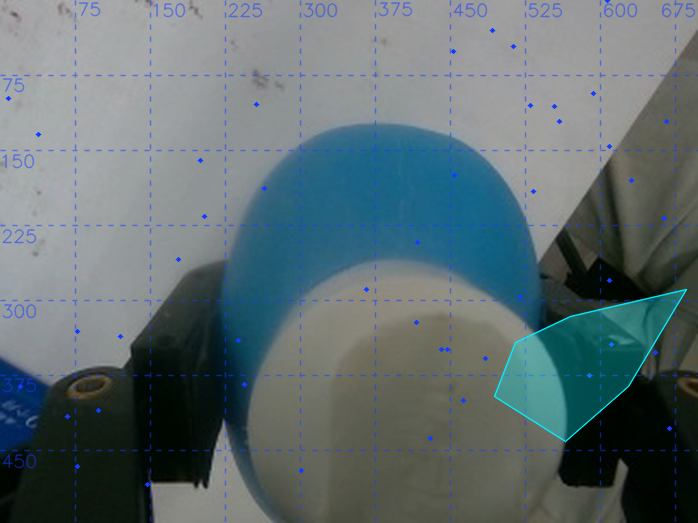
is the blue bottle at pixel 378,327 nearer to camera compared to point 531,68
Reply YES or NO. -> YES
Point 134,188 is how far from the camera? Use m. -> approx. 0.229 m
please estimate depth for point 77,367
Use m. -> approx. 0.242 m
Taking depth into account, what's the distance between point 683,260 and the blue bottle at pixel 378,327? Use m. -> approx. 0.424 m
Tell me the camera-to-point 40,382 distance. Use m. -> approx. 0.241 m
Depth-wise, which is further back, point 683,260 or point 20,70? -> point 683,260
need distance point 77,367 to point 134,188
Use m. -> approx. 0.101 m
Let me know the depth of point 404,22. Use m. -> approx. 0.221 m
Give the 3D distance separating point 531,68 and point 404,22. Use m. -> approx. 0.063 m
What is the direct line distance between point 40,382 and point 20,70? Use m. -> approx. 0.159 m
